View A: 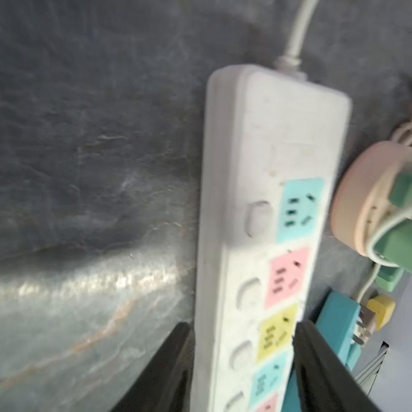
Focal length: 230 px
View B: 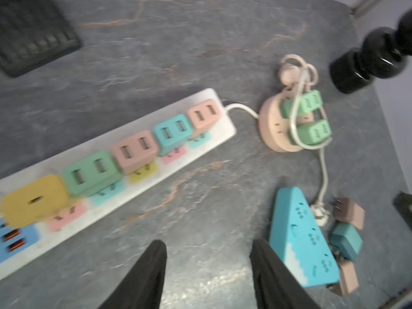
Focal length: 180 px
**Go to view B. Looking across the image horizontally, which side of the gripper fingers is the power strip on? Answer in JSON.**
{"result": "left"}

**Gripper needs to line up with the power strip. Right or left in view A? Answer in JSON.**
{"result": "right"}

